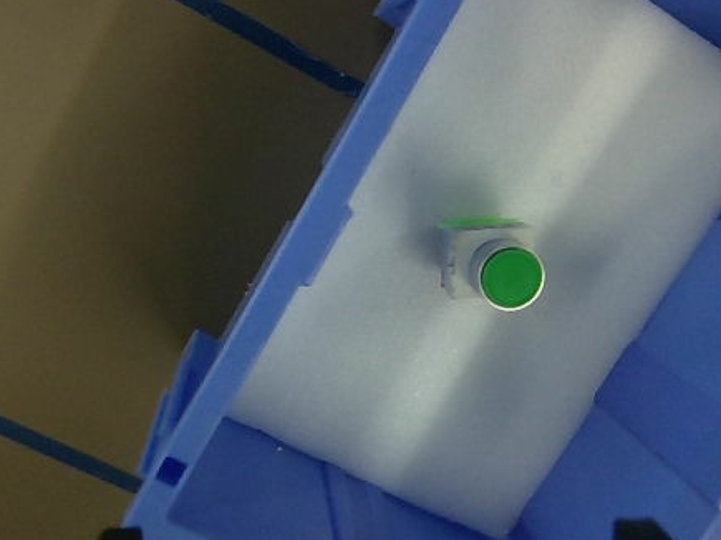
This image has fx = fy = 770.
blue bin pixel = (x=330, y=212)
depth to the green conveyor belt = Not in this picture.
